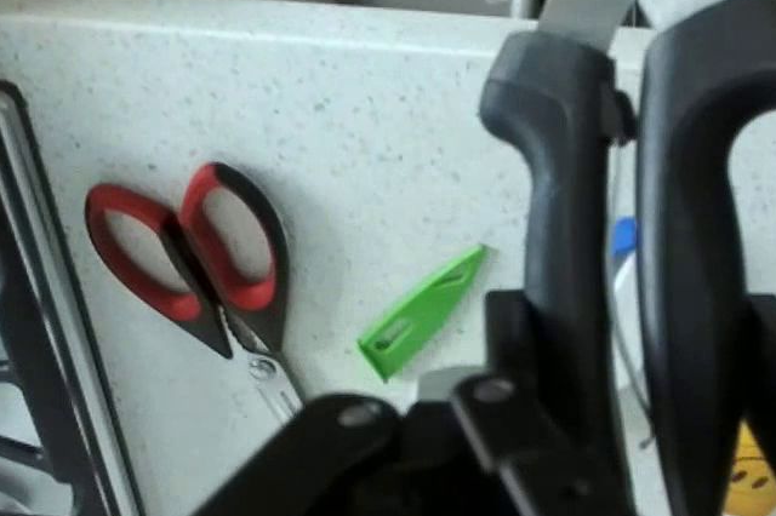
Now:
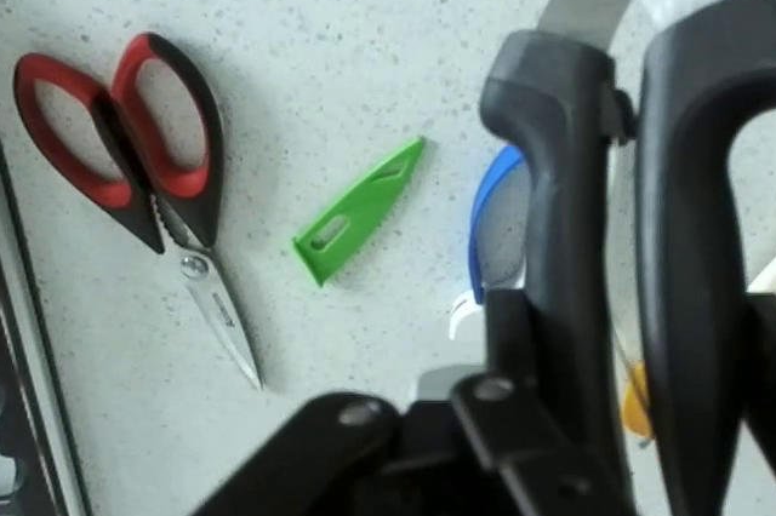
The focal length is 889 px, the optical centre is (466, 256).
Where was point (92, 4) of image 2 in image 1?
[158, 136]
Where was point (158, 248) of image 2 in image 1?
[226, 354]
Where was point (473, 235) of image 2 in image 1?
hidden
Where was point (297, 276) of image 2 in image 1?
[362, 373]
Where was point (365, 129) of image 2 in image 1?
[427, 239]
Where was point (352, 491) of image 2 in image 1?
on the gripper
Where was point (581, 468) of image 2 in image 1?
on the gripper
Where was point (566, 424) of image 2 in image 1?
on the gripper
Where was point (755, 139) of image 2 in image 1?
out of view
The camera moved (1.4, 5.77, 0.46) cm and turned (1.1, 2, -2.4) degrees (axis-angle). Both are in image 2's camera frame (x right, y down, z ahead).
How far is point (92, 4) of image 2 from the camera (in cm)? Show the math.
Match in image 1: (158, 136)
Lens distortion: small
Corrected for the turn = (158, 136) rotated by (-1.1, -2, 2.4) degrees = (129, 138)
Parallax in y = 138 − 4 = 134 px
Pixels from centre = 138 − 256 = -118 px
Depth = (focal length × move down − pixels from centre × move ahead) ÷ parallax = (889 × 5.77 − (-118) × 0.46) ÷ 134 = (5129.53 − (-54.28)) ÷ 134 = 5183.81 ÷ 134 = 38.7 cm
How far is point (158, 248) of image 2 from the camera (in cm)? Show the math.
Match in image 1: (226, 354)
Lens distortion: small
Corrected for the turn = (226, 354) rotated by (-1.1, -2, 2.4) degrees = (187, 361)
Parallax in y = 361 − 248 = 113 px
Pixels from centre = 361 − 256 = 105 px
Depth = (focal length × move down − pixels from centre × move ahead) ÷ parallax = (889 × 5.77 − 105 × 0.46) ÷ 113 = (5129.53 − 48.3) ÷ 113 = 5081.23 ÷ 113 = 45.0 cm
